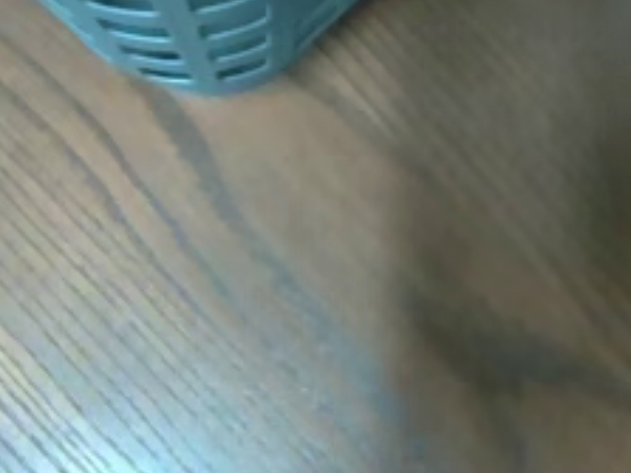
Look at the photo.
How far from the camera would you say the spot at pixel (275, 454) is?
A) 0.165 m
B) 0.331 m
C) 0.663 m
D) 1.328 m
B)
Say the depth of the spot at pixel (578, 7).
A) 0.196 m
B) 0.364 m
B)
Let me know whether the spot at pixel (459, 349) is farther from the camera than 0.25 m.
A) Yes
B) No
A)
